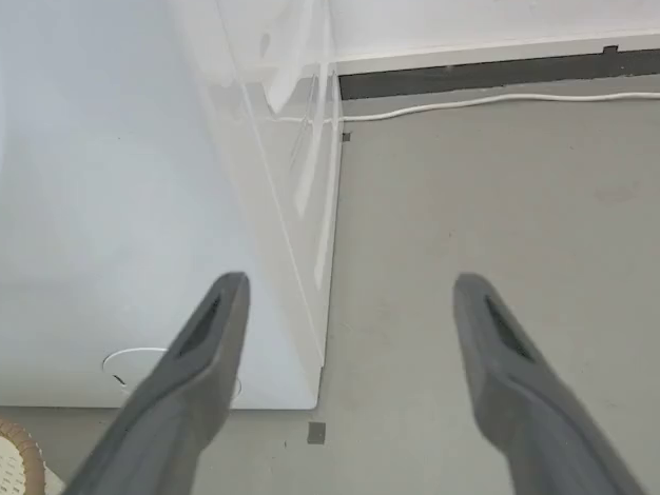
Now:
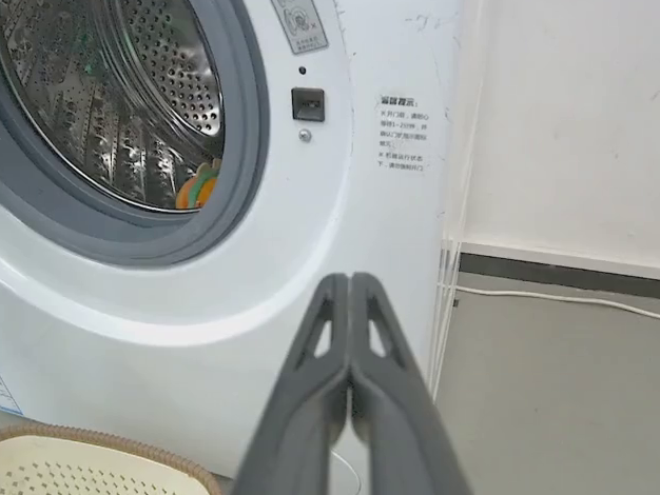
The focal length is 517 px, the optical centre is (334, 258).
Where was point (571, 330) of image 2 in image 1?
[480, 137]
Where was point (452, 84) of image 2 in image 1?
out of view
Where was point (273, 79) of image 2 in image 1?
out of view
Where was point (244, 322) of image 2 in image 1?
out of view
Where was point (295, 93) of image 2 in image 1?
out of view
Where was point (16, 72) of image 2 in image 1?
out of view
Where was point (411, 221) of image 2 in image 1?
out of view
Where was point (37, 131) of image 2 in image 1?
out of view
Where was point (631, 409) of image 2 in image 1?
[556, 210]
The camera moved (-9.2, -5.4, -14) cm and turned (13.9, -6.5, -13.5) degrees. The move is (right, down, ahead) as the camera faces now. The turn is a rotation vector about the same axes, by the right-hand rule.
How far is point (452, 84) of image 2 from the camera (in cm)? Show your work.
In image 1: out of view, so can't triangulate
Depth ~ 29.4 cm
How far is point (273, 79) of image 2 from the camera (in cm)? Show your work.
In image 1: out of view, so can't triangulate
Depth ~ 34.6 cm
